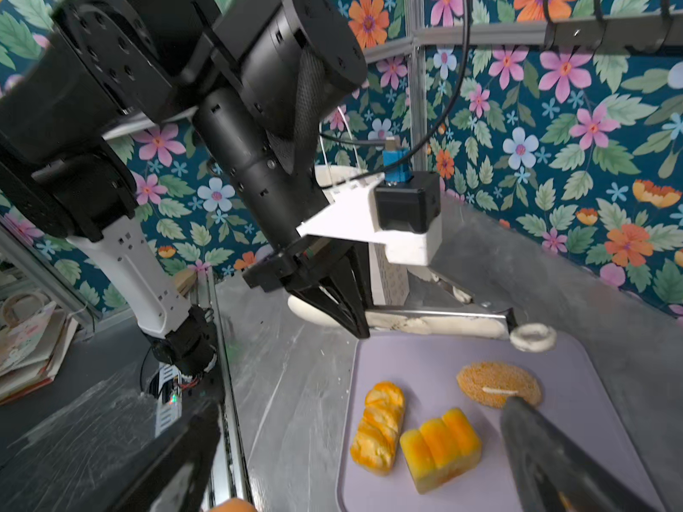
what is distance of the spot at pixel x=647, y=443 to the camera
approx. 35.4 cm

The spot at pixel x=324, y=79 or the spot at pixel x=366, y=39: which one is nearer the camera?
the spot at pixel x=324, y=79

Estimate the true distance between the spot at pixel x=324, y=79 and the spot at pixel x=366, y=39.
approx. 72.6 cm

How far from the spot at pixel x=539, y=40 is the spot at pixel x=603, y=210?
approx. 31.6 cm

